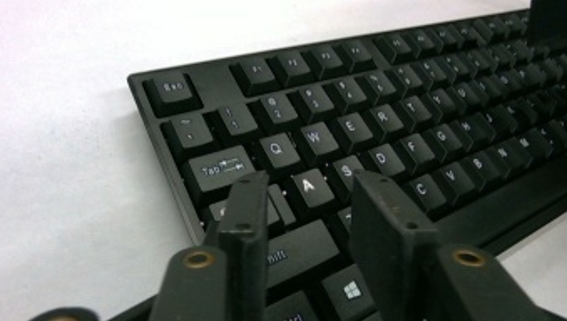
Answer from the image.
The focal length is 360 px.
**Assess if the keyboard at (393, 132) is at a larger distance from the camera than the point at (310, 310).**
Yes

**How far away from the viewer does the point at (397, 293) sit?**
7.4 cm

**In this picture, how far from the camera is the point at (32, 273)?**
11.6 cm

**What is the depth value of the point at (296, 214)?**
13.5 cm

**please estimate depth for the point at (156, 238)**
13.2 cm

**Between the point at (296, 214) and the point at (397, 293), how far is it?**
6.4 cm

